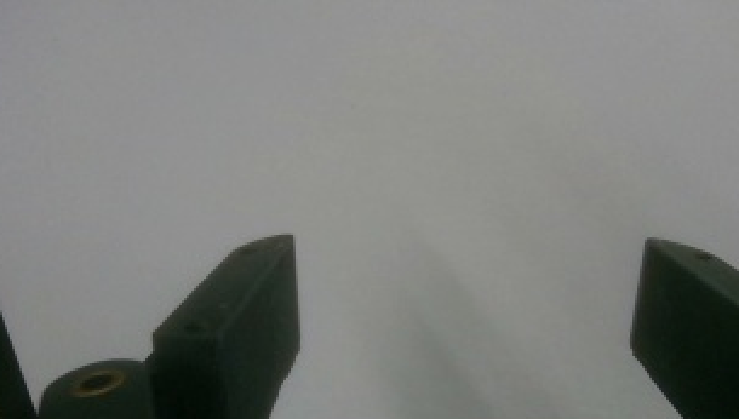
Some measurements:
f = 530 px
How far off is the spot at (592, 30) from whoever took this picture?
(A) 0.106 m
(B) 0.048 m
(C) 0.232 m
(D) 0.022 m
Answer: (C) 0.232 m
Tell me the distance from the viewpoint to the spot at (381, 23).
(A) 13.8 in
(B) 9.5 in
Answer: (B) 9.5 in
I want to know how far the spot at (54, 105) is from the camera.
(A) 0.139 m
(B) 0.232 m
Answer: (B) 0.232 m
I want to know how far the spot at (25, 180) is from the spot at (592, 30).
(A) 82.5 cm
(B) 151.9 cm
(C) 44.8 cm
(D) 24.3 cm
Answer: (D) 24.3 cm
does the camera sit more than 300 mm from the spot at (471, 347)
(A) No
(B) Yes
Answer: (A) No
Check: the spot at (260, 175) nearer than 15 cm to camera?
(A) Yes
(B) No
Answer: (B) No
